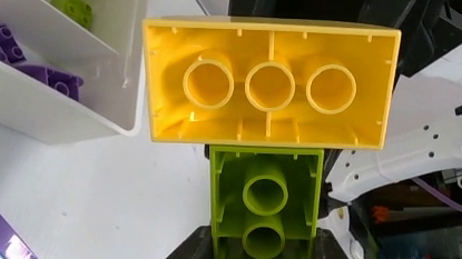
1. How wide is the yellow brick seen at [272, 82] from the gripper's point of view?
approx. 1.2 inches
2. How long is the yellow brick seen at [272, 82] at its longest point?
approx. 2.4 inches
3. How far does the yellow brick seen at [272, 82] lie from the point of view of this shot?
approx. 4.4 inches
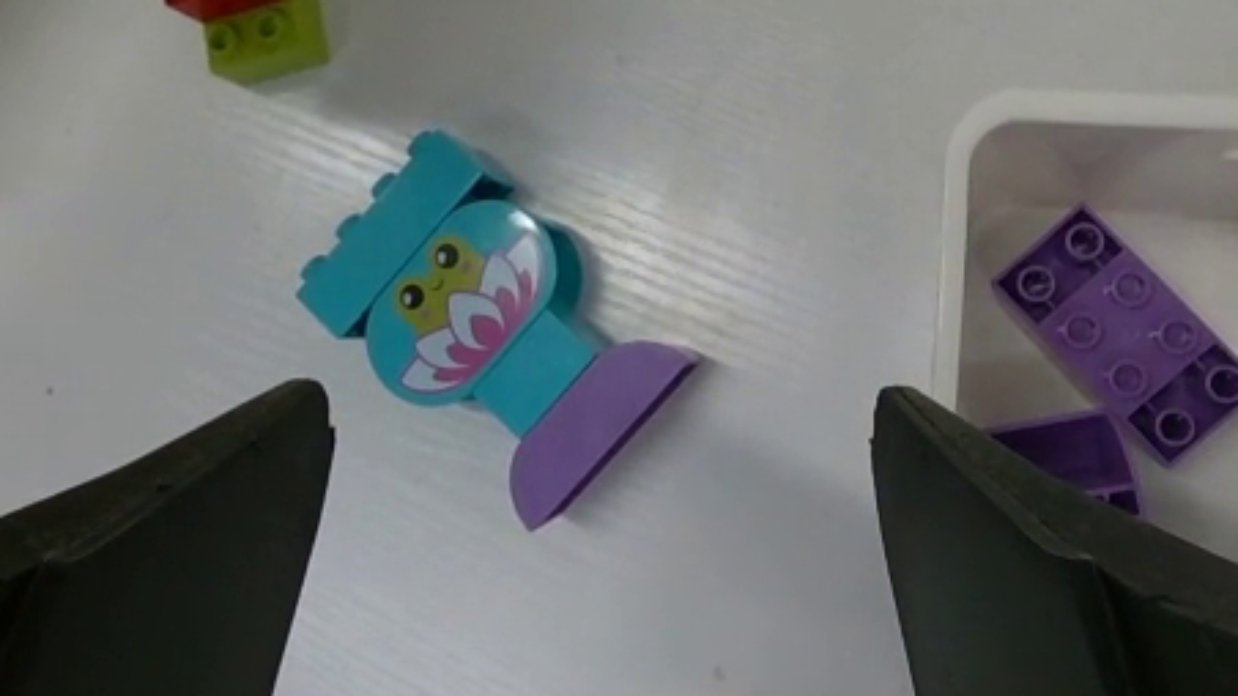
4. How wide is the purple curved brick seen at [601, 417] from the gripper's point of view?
approx. 0.8 inches
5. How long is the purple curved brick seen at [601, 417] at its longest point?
approx. 2.3 inches
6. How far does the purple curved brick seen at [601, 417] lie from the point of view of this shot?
approx. 11.3 inches
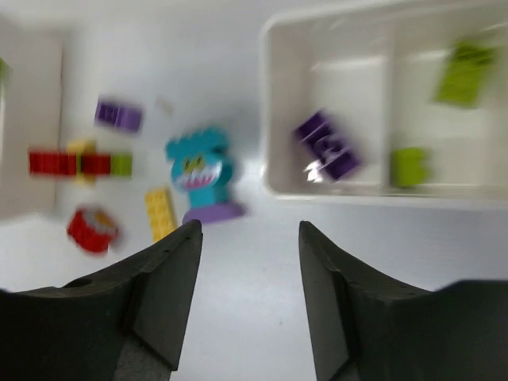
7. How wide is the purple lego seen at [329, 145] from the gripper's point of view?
approx. 1.2 inches
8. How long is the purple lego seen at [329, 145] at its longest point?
approx. 2.5 inches
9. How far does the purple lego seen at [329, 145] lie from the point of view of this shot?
approx. 10.8 inches
